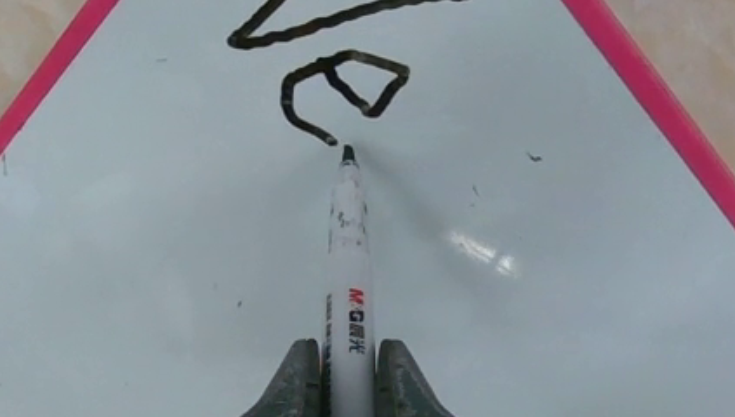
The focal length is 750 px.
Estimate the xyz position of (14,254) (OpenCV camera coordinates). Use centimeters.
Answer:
(-11.5, 1.5, 24.4)

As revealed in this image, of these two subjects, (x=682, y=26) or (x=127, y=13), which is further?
(x=682, y=26)

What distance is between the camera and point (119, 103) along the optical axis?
0.20 meters

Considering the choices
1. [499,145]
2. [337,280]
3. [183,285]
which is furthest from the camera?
[183,285]

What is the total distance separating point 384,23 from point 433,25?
0.037ft

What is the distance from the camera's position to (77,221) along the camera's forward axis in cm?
22.8

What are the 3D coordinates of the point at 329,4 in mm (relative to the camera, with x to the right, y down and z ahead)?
(-9, -46, 172)

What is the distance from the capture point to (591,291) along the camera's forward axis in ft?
0.61

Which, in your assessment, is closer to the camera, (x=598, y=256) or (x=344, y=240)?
(x=344, y=240)

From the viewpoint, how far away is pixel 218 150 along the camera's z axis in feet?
0.66

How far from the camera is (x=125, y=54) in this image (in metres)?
0.19

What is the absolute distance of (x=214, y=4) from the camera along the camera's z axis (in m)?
0.18

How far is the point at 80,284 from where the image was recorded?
24.2 cm

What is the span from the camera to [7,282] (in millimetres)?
252

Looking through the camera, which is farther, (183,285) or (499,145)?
(183,285)

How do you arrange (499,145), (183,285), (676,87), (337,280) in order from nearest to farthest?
1. (337,280)
2. (499,145)
3. (183,285)
4. (676,87)

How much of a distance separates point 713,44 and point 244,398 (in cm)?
34.2

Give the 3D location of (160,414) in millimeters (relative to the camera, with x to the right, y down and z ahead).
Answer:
(-73, 73, 261)

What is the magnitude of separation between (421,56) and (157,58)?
6.9cm

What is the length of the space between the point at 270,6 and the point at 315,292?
3.16 inches

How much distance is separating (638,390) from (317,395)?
0.401ft

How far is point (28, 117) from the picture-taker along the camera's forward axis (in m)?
0.21

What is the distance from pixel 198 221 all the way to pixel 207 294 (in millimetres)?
26
